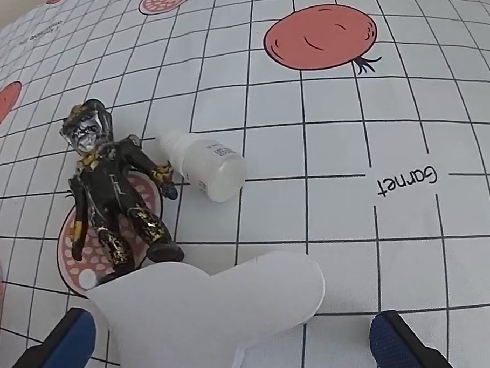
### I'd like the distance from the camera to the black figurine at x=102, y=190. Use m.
About 0.137 meters

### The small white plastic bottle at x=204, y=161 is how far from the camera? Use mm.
About 134 millimeters

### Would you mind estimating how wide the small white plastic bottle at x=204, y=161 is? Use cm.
About 2.0 centimeters

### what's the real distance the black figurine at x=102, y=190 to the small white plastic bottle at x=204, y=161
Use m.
About 0.046 meters

